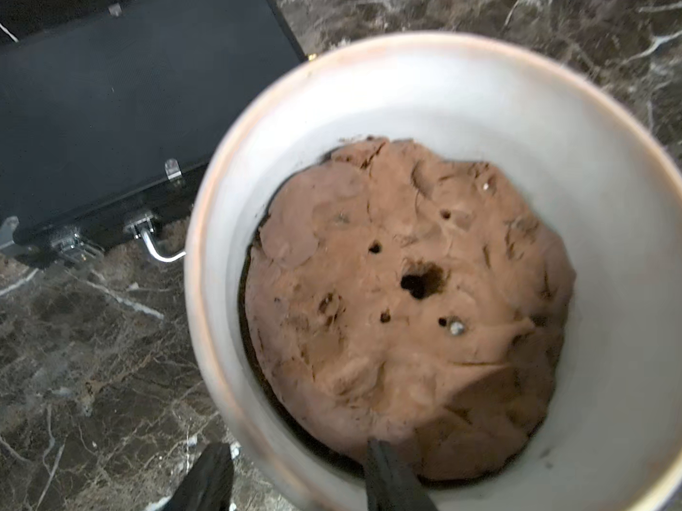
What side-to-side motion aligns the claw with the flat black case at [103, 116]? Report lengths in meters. left 0.17 meters
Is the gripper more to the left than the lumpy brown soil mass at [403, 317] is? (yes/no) yes
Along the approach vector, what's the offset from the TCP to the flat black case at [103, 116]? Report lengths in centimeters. approximately 25 centimeters
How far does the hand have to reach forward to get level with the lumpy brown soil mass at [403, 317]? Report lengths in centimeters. approximately 8 centimeters
